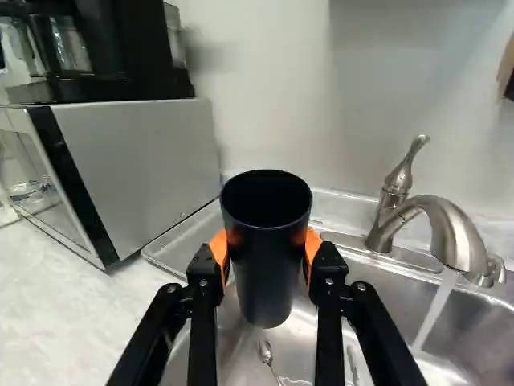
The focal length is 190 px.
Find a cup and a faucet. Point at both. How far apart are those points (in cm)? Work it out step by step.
Cup: pixel (267, 204), depth ≈ 19.8 cm
Faucet: pixel (458, 245), depth ≈ 20.4 cm
Difference across the image ≈ 21.3 cm
Depth difference = 20.4 - 19.8 = 0.6 cm
Distance = √(difference across the image² + depth difference²) = √(21.3² + 0.6²) = 21.3 cm
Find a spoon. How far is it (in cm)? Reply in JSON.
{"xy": [265, 346], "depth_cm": 46.0}
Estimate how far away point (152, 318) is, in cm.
10.2
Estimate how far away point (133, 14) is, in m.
0.34
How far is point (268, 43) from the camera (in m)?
0.47
